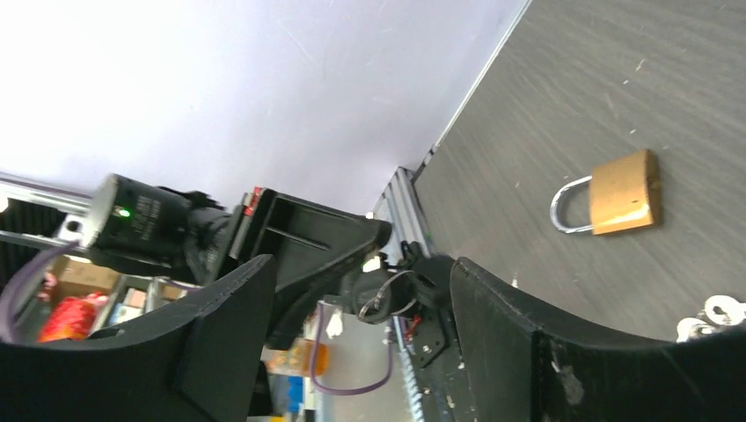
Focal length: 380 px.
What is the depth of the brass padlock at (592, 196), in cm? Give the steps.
True span ≈ 9.8 cm
Opposite edges: (550, 203), (662, 185)
Apparent span = sqrt((662 - 550)^2 + (203 - 185)^2) = 113 px
Distance = focal length * true span / apparent span = 380 * 9.8 / 113 = 33.0 cm
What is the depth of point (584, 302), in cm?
33.7
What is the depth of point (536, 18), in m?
0.510
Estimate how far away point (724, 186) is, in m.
0.264
